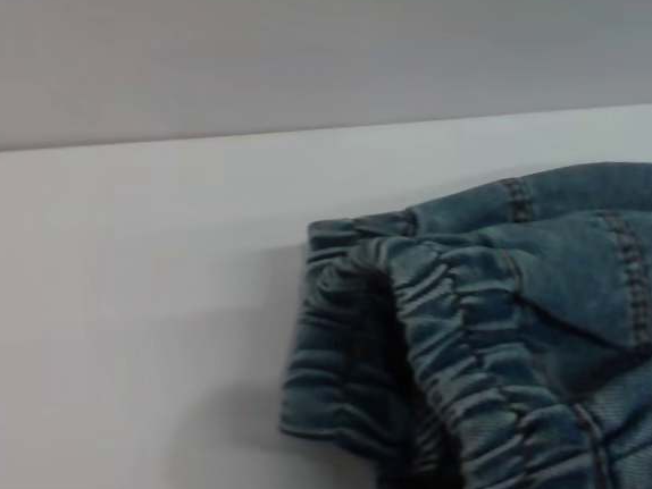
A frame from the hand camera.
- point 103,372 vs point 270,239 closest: point 103,372
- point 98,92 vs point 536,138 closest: point 98,92
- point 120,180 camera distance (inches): 12.2
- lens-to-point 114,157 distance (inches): 12.6
